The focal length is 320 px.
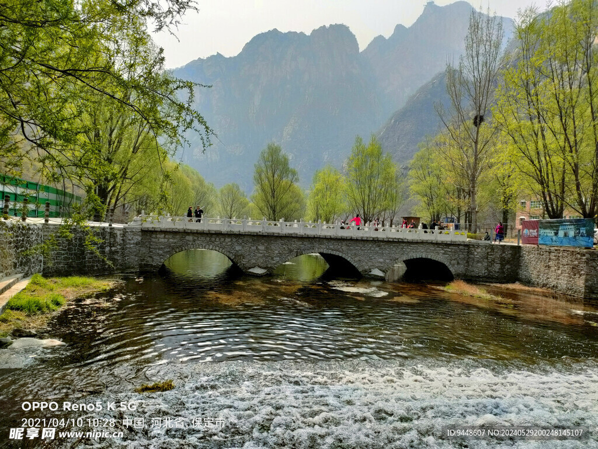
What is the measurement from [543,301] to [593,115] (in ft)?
35.0

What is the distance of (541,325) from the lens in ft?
40.3

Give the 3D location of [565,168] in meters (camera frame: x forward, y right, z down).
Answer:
(18.89, 15.72, -3.33)

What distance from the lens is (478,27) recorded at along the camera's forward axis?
86.9ft

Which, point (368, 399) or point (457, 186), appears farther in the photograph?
point (457, 186)

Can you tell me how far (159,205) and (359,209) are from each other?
3428 centimetres

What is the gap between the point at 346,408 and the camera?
597 centimetres

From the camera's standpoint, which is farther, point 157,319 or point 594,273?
point 594,273

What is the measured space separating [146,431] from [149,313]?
7.38 m

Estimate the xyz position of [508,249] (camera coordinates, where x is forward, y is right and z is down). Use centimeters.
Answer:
(2311, 1518, 184)

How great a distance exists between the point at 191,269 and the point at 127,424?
65.0ft

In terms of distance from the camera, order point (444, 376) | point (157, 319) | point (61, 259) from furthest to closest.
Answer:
point (61, 259), point (157, 319), point (444, 376)

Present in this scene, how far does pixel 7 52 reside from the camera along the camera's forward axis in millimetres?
4660

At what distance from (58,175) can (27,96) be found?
128cm

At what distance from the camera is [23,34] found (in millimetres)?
4988

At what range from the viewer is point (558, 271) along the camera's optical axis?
1884cm

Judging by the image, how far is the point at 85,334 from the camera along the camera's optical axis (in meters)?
9.01

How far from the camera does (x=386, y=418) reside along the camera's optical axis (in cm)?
570

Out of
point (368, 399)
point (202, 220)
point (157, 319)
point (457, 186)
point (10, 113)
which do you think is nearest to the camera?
point (10, 113)

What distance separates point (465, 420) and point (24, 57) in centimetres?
941

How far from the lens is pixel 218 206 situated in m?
58.1

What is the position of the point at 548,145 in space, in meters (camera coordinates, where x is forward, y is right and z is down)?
(19.05, 14.88, -4.71)

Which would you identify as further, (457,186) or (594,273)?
(457,186)
